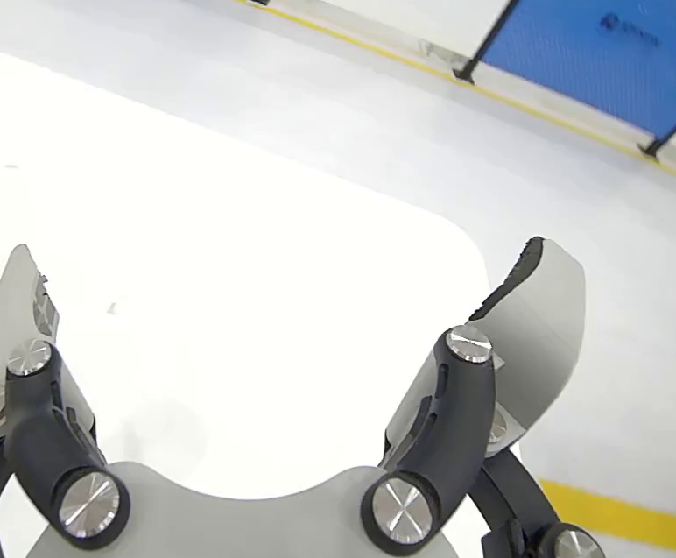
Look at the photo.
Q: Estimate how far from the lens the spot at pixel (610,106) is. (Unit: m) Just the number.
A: 2.832
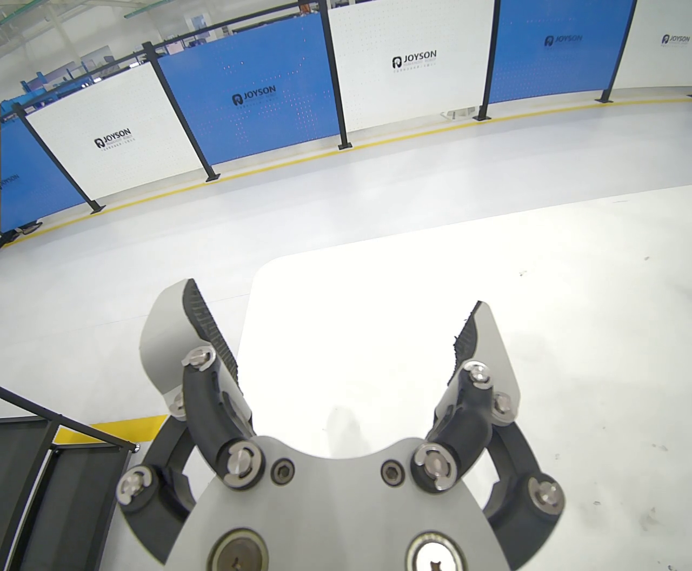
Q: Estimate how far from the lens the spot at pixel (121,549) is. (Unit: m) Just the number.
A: 0.728
